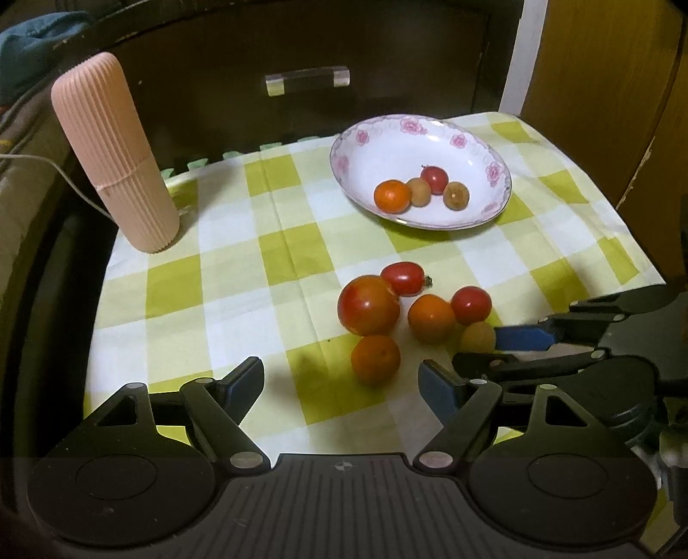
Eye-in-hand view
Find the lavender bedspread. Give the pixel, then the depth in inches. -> not in the image
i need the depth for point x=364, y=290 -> 8.2 in
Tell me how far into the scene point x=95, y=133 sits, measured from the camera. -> 6.0 in
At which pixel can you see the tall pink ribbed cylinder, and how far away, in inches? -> x=116, y=155, 6.9 in
